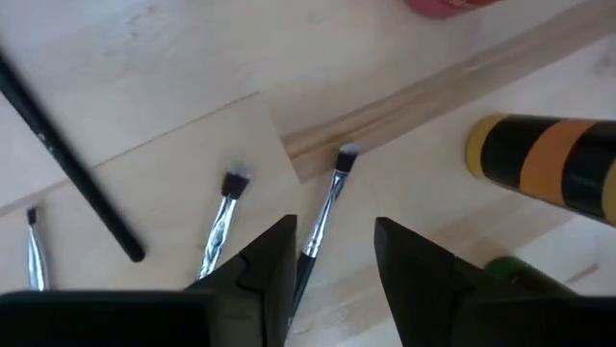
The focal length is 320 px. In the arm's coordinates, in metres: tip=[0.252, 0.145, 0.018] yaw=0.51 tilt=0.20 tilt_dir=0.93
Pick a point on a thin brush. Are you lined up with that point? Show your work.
Thin brush: at (37, 268)
Where the gripper would land: (318, 194)
Offset right in the picture ~ -0.116 m
Offset up in the picture ~ -0.025 m
Picture right, in the arm's axes = (cos(yaw), sin(yaw)) = (cos(0.51), sin(0.51)) = (0.873, 0.488)
Picture up, in the arm's axes = (-sin(yaw), cos(yaw)) = (-0.488, 0.873)
Move = offset right * picture right + offset up * picture up = -0.116 * (0.873, 0.488) + (-0.025) * (-0.488, 0.873) = (-0.089, -0.078) m
Target = tip + move = (0.252, 0.145) + (-0.089, -0.078) = (0.163, 0.067) m
Length of the move = sqrt((-0.089)**2 + (-0.078)**2) = 0.118 m
Lined up (within 0.02 m)? 0.118 >= 0.02, so no
